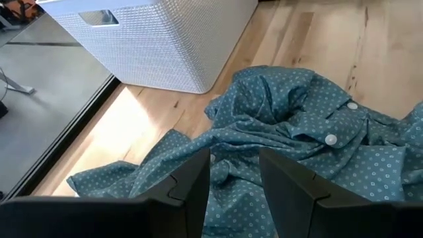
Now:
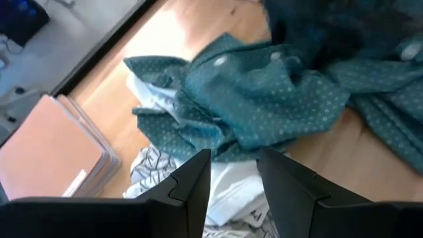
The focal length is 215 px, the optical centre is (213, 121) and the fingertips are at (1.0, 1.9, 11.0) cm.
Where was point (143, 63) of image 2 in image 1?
[88, 179]
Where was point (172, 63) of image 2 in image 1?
[120, 171]
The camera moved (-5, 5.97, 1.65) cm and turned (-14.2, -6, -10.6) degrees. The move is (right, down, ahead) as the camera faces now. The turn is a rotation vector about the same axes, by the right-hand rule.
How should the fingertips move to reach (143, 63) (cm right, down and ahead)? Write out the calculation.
Same point in image 1: (88, 179)
Lens distortion: small
Without the rotation = (88, 179) rotated by (14.2, 6, 10.6) degrees = (116, 103)
Shift in y = 103 - 63 = 40 px
Pixels from centre = 103 - 121 = -18 px
Depth = (focal length * move down - pixels from centre * move ahead) / shift = (215 * 5.97 - (-18) * 1.65) / 40 = (1283.55 - (-29.7)) / 40 = 1313.25 / 40 = 32.8 cm
Right of the camera = (x - centre x) * depth / focal length = (143 - 213) * 32.8 / 215 = -10.7 cm
Down from the camera = (y - centre y) * depth / focal length = (63 - 121) * 32.8 / 215 = -8.8 cm
Offset = (right, down, depth) - fingertips = (-10.7, -8.8, 32.8) - (1.0, 1.9, 11.0) = (-11.7, -10.7, 21.8) cm
Between the fingers? no
